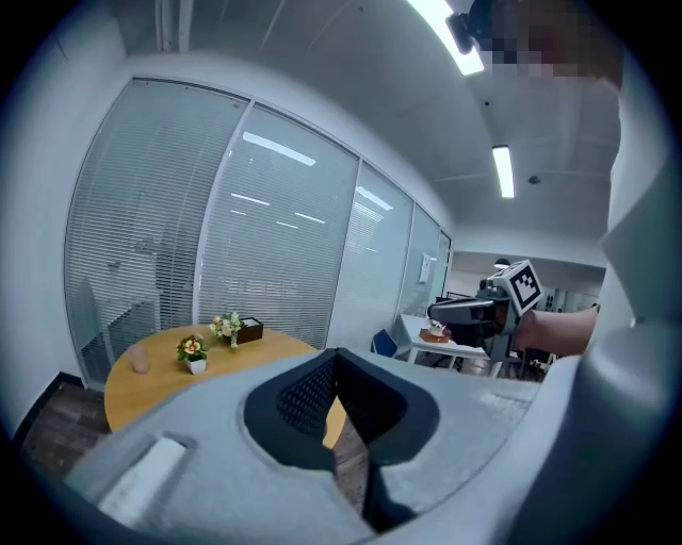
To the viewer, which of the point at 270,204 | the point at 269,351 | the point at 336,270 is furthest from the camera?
the point at 336,270

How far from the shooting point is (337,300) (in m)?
1.50

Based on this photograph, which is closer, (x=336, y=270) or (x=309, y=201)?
(x=309, y=201)

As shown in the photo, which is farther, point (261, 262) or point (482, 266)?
point (482, 266)

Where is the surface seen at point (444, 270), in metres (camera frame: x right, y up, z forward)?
(2.500, -0.016, 3.363)

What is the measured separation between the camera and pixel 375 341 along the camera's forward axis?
1.10 meters

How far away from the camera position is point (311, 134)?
1140 millimetres

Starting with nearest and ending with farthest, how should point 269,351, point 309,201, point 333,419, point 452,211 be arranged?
point 333,419 → point 269,351 → point 309,201 → point 452,211

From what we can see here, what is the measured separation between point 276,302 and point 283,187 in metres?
0.87

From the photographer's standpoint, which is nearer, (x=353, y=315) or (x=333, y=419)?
(x=333, y=419)

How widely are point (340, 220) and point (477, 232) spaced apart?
365.8cm

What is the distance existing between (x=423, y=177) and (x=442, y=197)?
0.93 meters

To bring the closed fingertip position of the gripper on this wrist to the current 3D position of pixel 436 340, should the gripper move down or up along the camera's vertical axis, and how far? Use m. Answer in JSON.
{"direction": "down", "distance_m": 0.569}

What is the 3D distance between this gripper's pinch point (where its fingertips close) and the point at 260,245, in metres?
1.11

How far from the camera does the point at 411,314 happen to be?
2470 mm

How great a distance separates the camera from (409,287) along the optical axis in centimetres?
231.5

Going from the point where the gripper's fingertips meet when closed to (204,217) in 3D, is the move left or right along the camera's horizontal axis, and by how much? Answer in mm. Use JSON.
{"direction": "left", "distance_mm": 836}

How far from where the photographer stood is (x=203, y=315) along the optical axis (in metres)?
0.86

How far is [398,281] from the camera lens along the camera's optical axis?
2090 millimetres

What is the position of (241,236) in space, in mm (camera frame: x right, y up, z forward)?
(-644, 223, 971)

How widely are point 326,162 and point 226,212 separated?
928mm

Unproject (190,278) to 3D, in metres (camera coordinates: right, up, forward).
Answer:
(-0.927, -0.051, 0.802)

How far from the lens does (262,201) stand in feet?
3.34

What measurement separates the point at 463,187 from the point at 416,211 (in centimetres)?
163.7

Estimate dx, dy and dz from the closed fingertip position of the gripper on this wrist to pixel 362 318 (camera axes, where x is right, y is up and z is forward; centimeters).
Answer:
(27.2, -49.6, 164.8)

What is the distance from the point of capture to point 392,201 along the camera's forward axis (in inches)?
73.48

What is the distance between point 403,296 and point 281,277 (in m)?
1.76
